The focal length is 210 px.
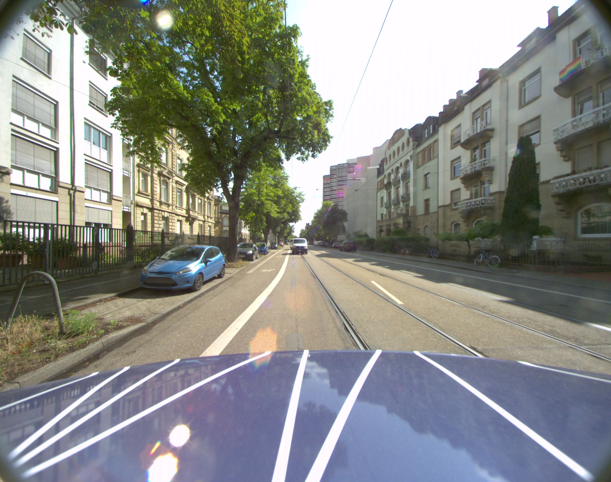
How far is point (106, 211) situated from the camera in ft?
52.4

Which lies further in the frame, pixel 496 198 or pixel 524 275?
pixel 496 198

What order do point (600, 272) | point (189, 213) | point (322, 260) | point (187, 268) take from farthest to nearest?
point (189, 213)
point (322, 260)
point (600, 272)
point (187, 268)

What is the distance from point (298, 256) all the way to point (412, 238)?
1447cm

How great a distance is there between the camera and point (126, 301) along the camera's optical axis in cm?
611

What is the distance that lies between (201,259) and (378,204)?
1709 inches

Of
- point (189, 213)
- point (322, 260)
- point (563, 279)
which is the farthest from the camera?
point (189, 213)

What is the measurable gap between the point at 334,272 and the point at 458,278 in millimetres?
5670

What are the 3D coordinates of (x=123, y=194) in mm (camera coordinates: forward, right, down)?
(18247, -15550, -4119)

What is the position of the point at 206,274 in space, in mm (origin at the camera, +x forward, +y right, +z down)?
(7469, -3491, 1094)

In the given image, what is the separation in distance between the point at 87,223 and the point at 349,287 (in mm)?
18044

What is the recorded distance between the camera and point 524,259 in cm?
1216

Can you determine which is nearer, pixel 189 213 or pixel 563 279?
pixel 563 279

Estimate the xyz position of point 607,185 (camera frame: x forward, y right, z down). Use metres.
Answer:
(12.21, 17.13, -3.32)

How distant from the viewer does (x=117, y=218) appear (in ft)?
55.5

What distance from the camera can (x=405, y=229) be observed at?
31.5 metres

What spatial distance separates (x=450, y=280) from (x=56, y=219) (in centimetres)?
2133

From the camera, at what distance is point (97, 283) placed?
25.9 feet

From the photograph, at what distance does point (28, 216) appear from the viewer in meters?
11.3

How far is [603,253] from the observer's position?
1216cm

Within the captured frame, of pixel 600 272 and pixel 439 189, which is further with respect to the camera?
pixel 439 189

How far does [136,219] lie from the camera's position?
62.4 ft

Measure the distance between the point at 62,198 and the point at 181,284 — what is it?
13.3 m
